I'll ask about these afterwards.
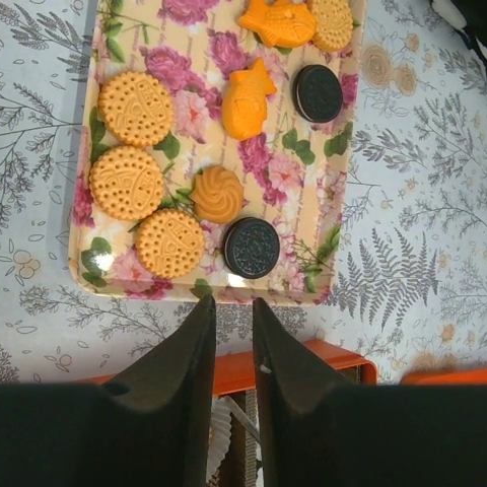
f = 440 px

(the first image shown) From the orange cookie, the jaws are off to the right as seen in the photo.
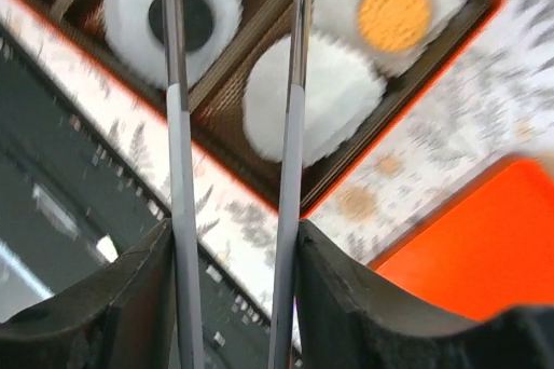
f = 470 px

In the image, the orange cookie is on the right.
